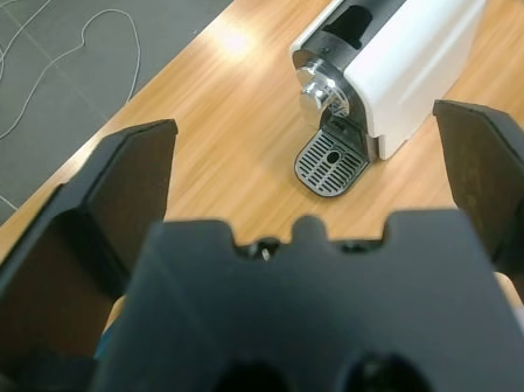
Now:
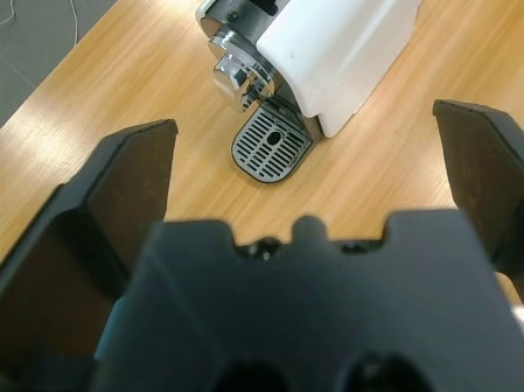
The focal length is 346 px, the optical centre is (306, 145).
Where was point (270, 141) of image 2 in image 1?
[329, 160]
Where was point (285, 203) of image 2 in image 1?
[340, 217]
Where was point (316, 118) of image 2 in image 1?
[377, 140]
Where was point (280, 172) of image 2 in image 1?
[338, 188]
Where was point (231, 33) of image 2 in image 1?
[321, 62]
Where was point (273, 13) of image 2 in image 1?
[358, 47]
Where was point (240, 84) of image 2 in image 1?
[322, 105]
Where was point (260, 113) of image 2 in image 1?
[321, 135]
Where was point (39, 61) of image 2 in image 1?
[102, 85]
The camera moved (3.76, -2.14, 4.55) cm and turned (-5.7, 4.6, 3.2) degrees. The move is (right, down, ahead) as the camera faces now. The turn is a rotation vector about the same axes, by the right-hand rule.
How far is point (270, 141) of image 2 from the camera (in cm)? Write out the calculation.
Same point in image 1: (329, 160)
Lens distortion: small
Without the rotation = (329, 160) rotated by (5.7, -4.6, -3.2) degrees = (301, 125)
Shift in x = 301 - 270 = 31 px
Pixels from centre = 301 - 306 = -5 px
Depth = (focal length · move right - pixels from centre · move ahead) / shift = (346 · 3.76 - (-5) · 4.55) / 31 = (1300.96 - (-22.75)) / 31 = 1323.71 / 31 = 42.7 cm
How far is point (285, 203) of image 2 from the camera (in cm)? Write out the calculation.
Same point in image 1: (340, 217)
Lens distortion: small
Without the rotation = (340, 217) rotated by (5.7, -4.6, -3.2) degrees = (315, 180)
Shift in x = 315 - 285 = 30 px
Pixels from centre = 315 - 306 = 9 px
Depth = (focal length · move right - pixels from centre · move ahead) / shift = (346 · 3.76 - 9 · 4.55) / 30 = (1300.96 - 40.95) / 30 = 1260.01 / 30 = 42.0 cm
